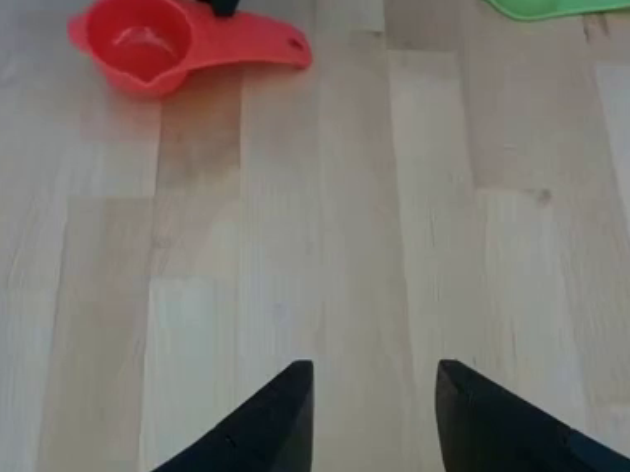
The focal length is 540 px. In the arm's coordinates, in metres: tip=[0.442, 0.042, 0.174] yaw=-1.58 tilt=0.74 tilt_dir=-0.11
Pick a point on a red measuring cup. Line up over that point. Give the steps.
Red measuring cup: pixel (150, 33)
Spot straight below the gripper: (314, 456)
Gap right in the picture ≈ -0.100 m
Gap up in the picture ≈ 0.232 m
Picture right, in the arm's axes = (cos(yaw), sin(yaw)) = (cos(-1.58), sin(-1.58)) = (-0.009, -1.000)
Picture up, in the arm's axes = (-sin(yaw), cos(yaw)) = (1.000, -0.009)
Move = gap right × picture right + gap up × picture up = -0.100 × (-0.009, -1.000) + 0.232 × (1.000, -0.009) = (0.233, 0.098) m
Goal = tip + move = (0.442, 0.042) + (0.233, 0.098) = (0.675, 0.140) m
Length of the move = √(0.233² + 0.098²) = 0.253 m
Already lined up (within 0.02 m)? 0.253 ≥ 0.02, so no
